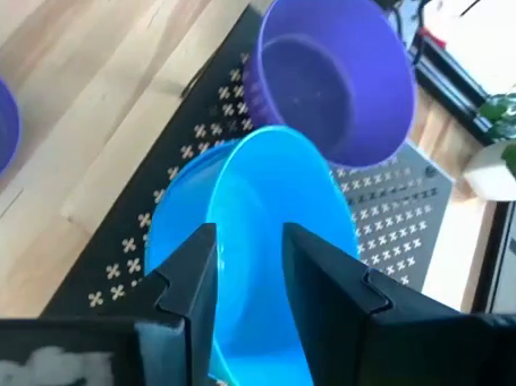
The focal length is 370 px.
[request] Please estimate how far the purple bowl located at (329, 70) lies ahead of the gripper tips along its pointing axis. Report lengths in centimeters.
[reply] 19 cm
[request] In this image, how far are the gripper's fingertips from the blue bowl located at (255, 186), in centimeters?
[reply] 9 cm
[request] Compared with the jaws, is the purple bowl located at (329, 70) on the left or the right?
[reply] right
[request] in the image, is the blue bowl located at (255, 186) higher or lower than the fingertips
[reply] higher
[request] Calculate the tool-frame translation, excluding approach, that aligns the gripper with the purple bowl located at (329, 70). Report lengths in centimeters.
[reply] 7 cm to the right, 4 cm up
